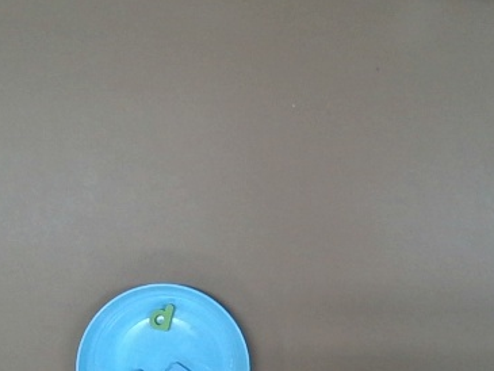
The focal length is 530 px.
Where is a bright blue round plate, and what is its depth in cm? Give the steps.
Location: (163, 354)
Endpoints: (76, 370), (249, 370)
Size in pixels = 249 - 76 = 173 px
Physical size ≈ 20.0 cm
Depth = focal length · physical size / size in pixels = 530 · 20.0 / 173 = 61.3 cm
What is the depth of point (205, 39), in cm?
63.0
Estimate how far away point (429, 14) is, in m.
0.633
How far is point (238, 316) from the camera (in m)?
0.629
